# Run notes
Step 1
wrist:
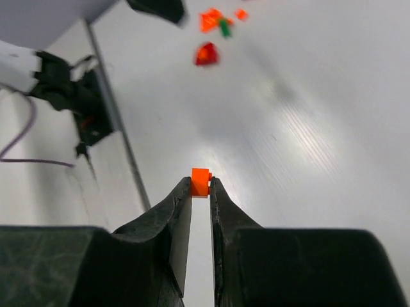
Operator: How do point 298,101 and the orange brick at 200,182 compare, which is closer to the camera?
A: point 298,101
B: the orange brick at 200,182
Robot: B
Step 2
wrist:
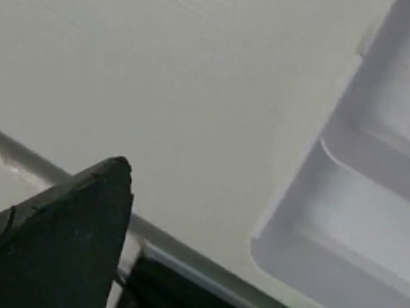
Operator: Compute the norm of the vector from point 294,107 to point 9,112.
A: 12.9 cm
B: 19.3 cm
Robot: B
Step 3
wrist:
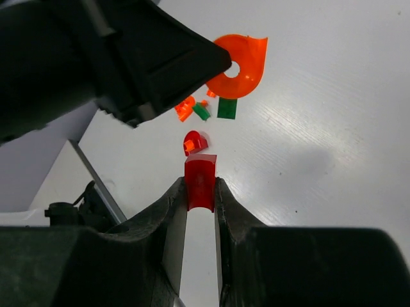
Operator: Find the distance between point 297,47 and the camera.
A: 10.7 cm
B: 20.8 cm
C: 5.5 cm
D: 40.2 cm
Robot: D
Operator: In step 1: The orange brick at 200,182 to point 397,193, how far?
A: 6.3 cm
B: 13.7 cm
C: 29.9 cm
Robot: C
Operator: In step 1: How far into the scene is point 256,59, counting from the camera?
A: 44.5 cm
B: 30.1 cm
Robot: A
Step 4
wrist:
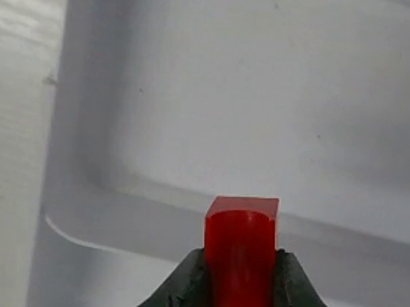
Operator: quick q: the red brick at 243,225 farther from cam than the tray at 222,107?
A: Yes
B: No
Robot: B
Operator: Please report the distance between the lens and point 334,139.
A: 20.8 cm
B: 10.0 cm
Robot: A
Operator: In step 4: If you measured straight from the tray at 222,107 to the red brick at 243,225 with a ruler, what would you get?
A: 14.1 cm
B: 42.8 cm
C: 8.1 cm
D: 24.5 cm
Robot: C
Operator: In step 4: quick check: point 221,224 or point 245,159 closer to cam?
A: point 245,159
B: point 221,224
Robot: B
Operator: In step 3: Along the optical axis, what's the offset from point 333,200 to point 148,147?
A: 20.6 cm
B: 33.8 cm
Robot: A
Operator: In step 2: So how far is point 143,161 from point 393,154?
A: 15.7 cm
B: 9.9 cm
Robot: A
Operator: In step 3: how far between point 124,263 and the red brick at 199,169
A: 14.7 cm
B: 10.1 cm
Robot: B
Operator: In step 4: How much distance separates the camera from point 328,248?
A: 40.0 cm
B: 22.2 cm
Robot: B
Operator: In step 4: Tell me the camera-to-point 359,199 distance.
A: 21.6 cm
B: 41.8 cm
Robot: A
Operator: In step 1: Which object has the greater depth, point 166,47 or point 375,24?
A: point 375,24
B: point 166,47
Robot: B
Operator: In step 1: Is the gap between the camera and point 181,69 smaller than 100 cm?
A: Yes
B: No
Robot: A
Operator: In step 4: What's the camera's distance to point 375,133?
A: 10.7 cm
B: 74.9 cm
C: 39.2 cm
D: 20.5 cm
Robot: D
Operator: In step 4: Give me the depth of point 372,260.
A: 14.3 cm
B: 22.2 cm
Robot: B
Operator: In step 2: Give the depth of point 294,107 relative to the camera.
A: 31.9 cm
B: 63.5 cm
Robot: A
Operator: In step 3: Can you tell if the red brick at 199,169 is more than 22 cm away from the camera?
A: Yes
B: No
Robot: B
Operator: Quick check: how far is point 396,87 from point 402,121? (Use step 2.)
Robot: 1.8 cm
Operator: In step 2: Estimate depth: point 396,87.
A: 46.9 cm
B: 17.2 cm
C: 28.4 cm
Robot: C
